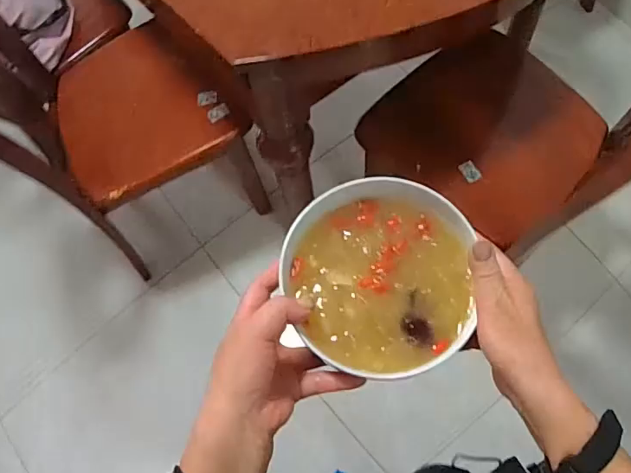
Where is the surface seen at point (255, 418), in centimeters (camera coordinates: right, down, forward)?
(-4.1, 11.8, 33.1)

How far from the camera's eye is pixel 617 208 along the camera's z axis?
1408 millimetres

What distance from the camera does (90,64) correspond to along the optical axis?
1.183 meters

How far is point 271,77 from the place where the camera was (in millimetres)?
796

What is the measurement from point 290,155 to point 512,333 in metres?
0.660

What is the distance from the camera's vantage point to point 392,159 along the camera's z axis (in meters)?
1.008

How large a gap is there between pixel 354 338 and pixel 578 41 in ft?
5.897

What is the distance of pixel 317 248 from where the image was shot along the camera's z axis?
15.69 inches

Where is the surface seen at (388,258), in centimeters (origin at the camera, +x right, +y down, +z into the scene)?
(5.5, 1.7, 39.8)

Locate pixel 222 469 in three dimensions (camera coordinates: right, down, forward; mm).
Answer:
(-62, 148, 314)

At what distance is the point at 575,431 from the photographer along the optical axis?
0.311 metres

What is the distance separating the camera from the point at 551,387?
1.067 ft

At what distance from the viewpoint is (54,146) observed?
1.164m

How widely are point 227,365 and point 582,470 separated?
0.835 feet

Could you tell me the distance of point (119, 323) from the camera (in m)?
1.320
